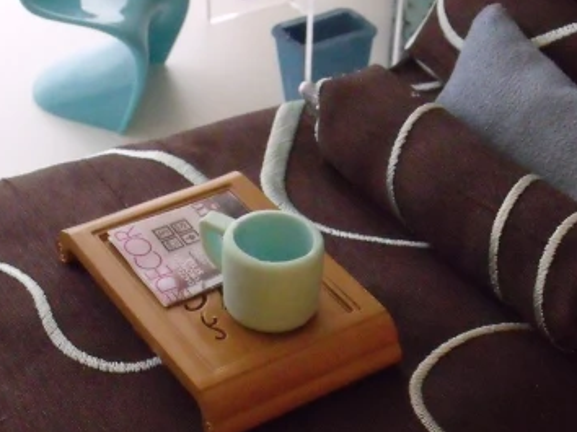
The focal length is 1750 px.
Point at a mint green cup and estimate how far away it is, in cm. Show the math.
Location: (266, 266)
Edge pixels: (217, 211), (307, 321)
Apparent size = √((307 - 217)² + (321 - 211)²) = 142 px
Actual size ≈ 2.6 cm
Depth = focal length · actual size / apparent size = 1750 · 2.6 / 142 = 32.0 cm
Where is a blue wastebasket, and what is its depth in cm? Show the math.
Location: (328, 46)
Edge pixels: (279, 62), (375, 28)
Apparent size = √((375 - 279)² + (62 - 28)²) = 102 px
Actual size ≈ 2.9 cm
Depth = focal length · actual size / apparent size = 1750 · 2.9 / 102 = 49.8 cm
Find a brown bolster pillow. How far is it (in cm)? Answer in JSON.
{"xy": [476, 206], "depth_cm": 34.7}
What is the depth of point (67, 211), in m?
0.370
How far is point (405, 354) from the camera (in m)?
0.337
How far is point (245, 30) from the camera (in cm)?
56.2
